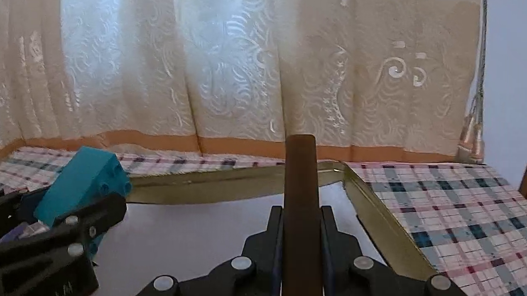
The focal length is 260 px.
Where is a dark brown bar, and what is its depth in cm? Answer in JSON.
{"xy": [301, 246], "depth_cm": 9.8}
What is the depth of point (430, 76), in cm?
33.7
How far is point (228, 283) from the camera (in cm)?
6.7
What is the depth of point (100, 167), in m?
0.12
